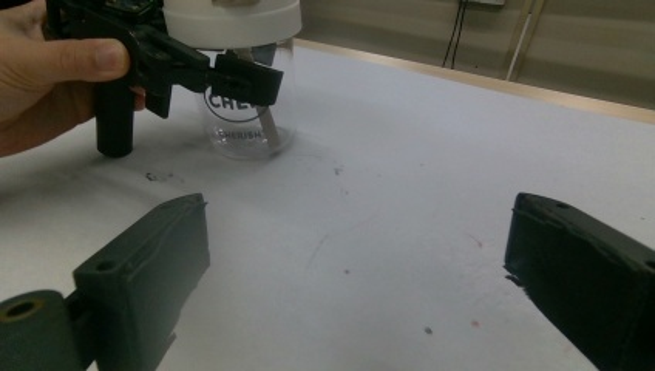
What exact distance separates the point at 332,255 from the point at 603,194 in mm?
189

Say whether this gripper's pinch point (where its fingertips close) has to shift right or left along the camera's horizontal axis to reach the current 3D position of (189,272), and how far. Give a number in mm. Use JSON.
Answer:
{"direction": "left", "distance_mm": 43}

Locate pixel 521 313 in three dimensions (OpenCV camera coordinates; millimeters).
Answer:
(90, 59, 154)

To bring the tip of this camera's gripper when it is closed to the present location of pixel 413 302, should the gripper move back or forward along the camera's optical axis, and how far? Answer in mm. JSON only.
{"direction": "forward", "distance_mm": 46}

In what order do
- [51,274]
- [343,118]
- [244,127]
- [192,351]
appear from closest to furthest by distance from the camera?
1. [192,351]
2. [51,274]
3. [244,127]
4. [343,118]

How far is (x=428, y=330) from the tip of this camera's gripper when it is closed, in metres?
0.076

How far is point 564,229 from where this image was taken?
2.93 inches

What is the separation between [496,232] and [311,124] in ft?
0.560

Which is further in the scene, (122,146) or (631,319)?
(122,146)

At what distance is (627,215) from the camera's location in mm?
206

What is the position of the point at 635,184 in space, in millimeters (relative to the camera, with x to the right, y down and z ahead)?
(214, 0, 231)

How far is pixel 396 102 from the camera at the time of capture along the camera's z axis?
1.082ft

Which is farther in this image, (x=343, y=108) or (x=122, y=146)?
(x=343, y=108)

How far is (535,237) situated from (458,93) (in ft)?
0.996

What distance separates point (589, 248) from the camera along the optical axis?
0.224ft

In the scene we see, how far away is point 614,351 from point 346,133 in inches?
9.19

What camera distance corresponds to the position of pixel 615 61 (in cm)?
114.6

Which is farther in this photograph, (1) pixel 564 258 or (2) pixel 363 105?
(2) pixel 363 105

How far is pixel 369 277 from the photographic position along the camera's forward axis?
0.169m

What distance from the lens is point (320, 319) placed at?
0.151 m

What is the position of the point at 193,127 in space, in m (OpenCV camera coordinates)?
(-0.115, -0.050, 0.289)

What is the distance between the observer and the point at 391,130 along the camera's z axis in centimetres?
28.7

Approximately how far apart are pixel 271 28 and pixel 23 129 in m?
0.163

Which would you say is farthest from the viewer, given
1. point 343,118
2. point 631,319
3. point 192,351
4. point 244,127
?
point 343,118

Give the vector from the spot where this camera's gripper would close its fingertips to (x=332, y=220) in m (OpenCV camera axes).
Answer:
(-0.005, 0.014, 0.089)

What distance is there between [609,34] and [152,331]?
1536 millimetres

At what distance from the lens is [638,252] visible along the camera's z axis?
6.3cm
